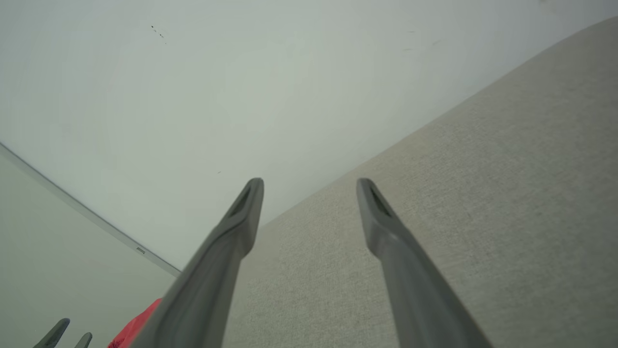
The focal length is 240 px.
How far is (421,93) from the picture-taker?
537 millimetres

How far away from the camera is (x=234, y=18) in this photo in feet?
1.69

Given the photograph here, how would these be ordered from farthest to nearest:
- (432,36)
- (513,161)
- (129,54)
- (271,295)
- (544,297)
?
(129,54) > (432,36) > (271,295) > (513,161) > (544,297)

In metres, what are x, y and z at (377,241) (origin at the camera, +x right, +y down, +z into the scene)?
(0.024, 0.024, 0.080)

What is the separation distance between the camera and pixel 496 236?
0.633 ft

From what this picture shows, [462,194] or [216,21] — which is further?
[216,21]

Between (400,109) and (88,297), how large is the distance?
119.9cm

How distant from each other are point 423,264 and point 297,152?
0.60 meters

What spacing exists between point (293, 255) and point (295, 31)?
18.20 inches

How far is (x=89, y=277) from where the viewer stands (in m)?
0.82

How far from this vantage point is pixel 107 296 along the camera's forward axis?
838 millimetres

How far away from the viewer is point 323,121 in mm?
606

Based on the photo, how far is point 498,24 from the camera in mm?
449

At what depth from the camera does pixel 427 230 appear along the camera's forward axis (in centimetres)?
24.2

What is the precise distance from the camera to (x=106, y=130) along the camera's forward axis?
72.4 centimetres

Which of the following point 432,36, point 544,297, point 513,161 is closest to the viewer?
point 544,297

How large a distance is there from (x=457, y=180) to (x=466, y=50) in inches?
15.00

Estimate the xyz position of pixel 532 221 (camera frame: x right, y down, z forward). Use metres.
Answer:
(0.181, 0.041, 0.181)

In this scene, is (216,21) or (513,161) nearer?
(513,161)

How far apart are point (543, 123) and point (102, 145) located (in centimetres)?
106.4

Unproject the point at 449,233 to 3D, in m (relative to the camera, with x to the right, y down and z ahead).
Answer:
(0.136, 0.059, 0.222)

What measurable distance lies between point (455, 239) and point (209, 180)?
71.1 centimetres

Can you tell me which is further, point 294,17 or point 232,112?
point 232,112
